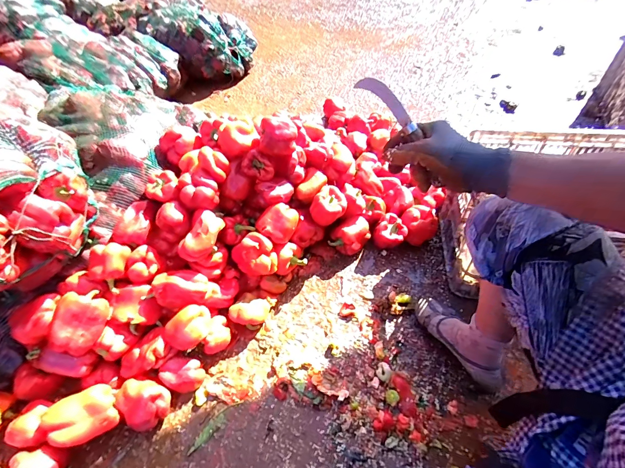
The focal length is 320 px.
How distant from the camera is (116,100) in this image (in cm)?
97.0

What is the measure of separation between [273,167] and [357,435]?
640 mm

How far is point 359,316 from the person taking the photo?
837 mm

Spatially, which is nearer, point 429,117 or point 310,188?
point 310,188

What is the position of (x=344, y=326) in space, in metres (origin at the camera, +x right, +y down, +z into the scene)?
(0.082, 0.238, 0.829)

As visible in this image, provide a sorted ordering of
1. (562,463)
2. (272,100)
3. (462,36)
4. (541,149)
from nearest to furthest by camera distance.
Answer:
(562,463) < (541,149) < (272,100) < (462,36)

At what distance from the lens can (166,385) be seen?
717mm

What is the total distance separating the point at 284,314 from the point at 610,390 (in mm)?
642

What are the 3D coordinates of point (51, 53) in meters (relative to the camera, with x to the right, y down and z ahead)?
(-1.148, -0.793, 1.421)

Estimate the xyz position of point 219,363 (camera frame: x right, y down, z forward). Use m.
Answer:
(-0.227, 0.317, 0.789)

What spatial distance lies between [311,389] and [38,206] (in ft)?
2.161

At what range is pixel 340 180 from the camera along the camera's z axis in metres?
0.940

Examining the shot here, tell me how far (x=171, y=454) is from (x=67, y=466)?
214 millimetres

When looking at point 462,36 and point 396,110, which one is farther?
point 462,36

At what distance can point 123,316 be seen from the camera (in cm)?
72.7

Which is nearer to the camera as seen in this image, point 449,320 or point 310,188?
point 449,320

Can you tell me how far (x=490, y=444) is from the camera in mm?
652

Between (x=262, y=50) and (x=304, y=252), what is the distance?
1670mm

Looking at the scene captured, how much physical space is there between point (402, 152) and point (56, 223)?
64.1 cm

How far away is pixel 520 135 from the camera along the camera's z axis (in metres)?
0.837

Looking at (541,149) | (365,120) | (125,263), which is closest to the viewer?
(125,263)

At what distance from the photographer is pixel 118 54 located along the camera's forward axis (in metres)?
1.517

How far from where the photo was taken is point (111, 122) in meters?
0.872
